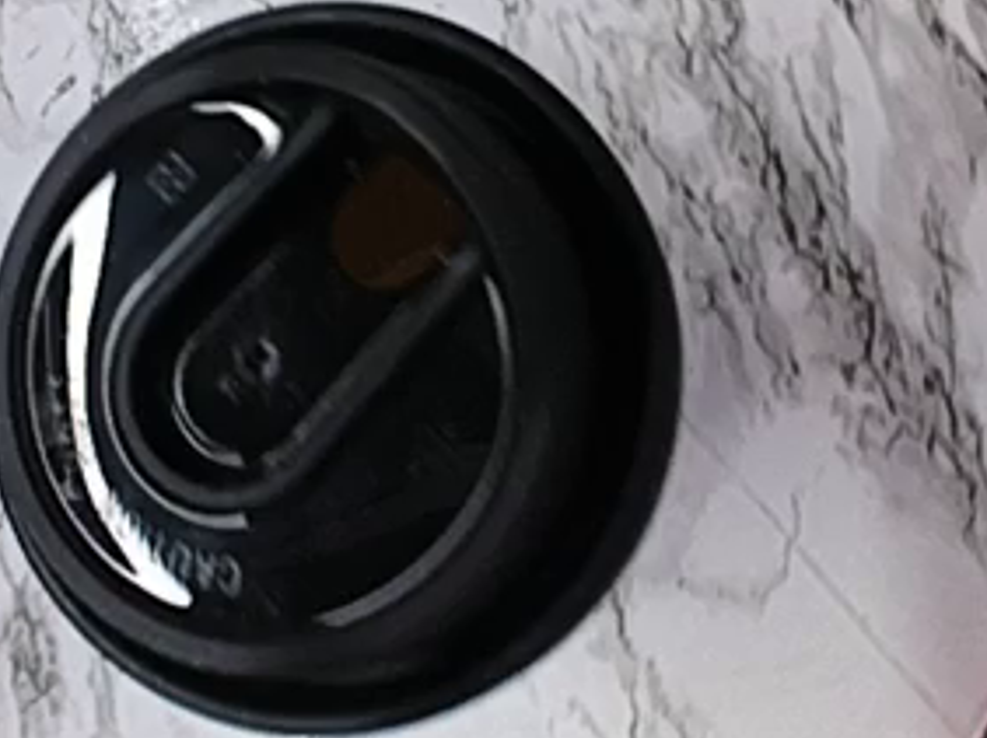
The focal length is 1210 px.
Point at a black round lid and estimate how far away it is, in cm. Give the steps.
Position in the image: (334, 327)
Edge pixels: (332, 8), (332, 729)
Span in pixels = 729 - 8 = 721 px
True span ≈ 8.3 cm
Depth = focal length × true span / span in pixels = 1210 × 8.3 / 721 = 13.9 cm
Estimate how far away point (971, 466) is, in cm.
21.9
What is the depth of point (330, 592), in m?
0.121
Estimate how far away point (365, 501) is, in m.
0.122
